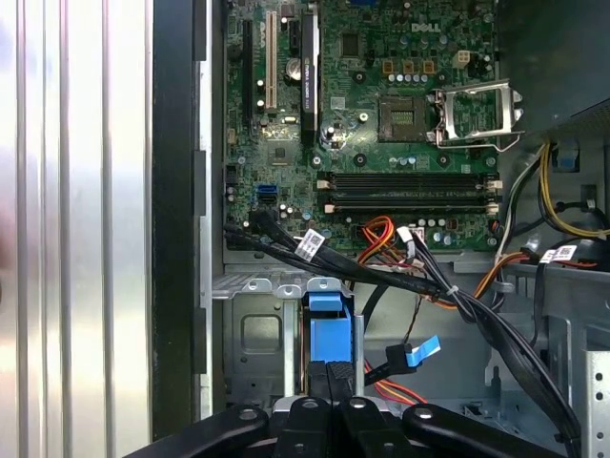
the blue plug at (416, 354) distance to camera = 18.3 cm
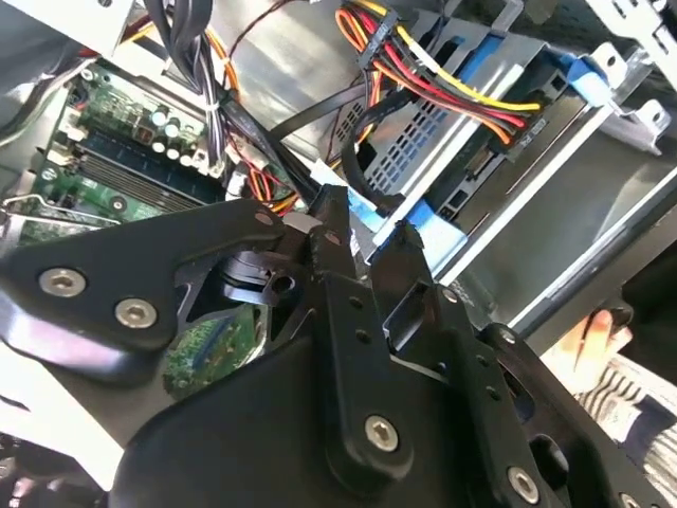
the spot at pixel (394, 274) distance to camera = 13.2 cm
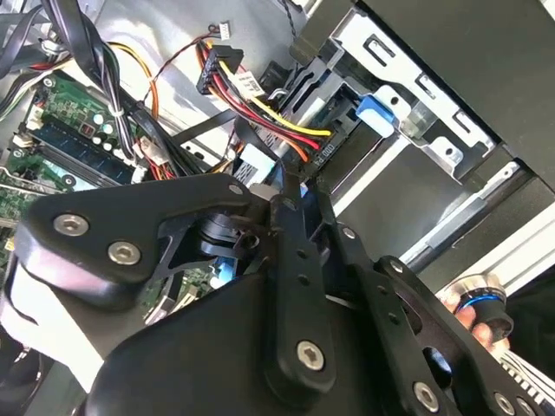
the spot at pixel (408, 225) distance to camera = 20.6 cm
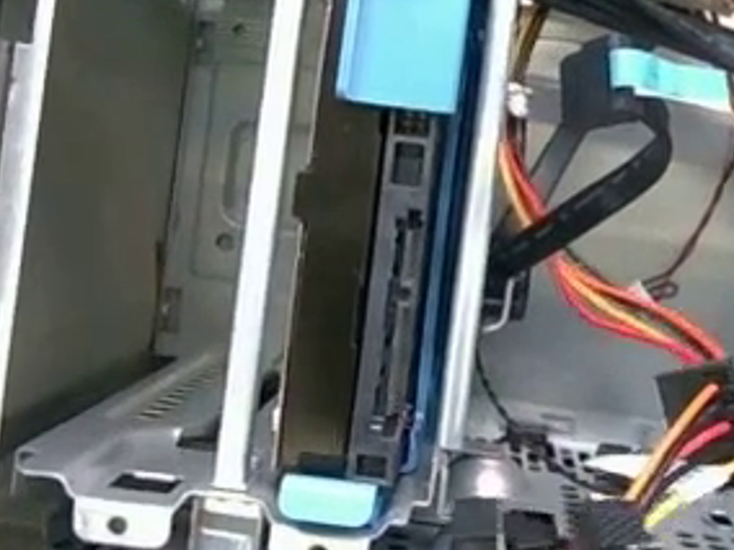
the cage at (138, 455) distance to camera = 21.2 cm
